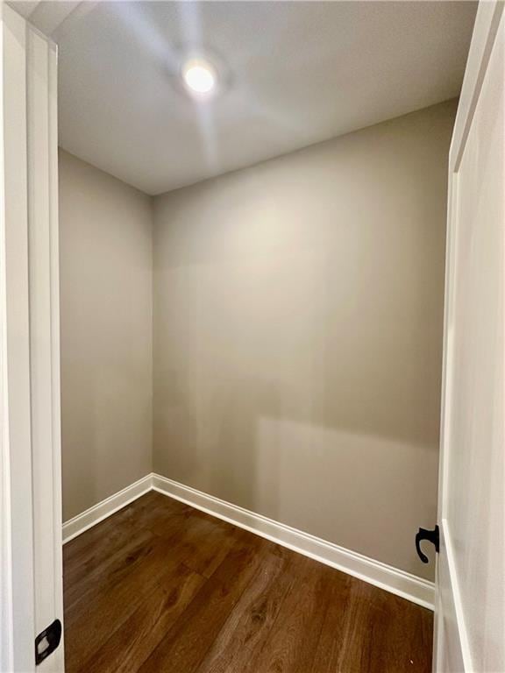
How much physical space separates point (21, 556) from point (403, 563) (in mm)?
1789

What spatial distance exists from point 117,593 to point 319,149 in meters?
2.74

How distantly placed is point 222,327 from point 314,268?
779 millimetres

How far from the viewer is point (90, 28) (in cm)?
104

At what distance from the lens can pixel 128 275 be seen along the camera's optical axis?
7.27 ft

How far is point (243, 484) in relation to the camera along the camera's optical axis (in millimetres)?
1987

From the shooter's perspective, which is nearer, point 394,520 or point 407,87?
point 407,87

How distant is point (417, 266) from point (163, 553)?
2259mm

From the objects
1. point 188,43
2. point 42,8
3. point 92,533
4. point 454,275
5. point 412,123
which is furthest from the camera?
point 92,533

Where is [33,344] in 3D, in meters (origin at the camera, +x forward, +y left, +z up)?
(0.53, 0.42, -0.02)

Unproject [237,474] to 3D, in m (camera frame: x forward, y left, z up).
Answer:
(2.01, 0.11, -1.00)

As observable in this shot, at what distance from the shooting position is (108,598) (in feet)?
4.76

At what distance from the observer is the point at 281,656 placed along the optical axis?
1.20 meters

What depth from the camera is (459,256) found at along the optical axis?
2.35 ft

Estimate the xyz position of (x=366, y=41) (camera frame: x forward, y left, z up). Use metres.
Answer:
(1.07, -0.44, 1.14)

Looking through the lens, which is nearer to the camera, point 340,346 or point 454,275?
point 454,275

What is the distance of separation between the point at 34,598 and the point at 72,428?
160 cm

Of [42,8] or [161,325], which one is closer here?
[42,8]

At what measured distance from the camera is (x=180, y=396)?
7.48 feet

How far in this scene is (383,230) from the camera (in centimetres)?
150

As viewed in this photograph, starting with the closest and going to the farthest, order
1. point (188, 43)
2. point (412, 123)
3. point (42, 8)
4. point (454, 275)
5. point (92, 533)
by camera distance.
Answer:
point (42, 8) → point (454, 275) → point (188, 43) → point (412, 123) → point (92, 533)

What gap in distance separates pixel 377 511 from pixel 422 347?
96cm

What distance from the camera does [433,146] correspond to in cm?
137
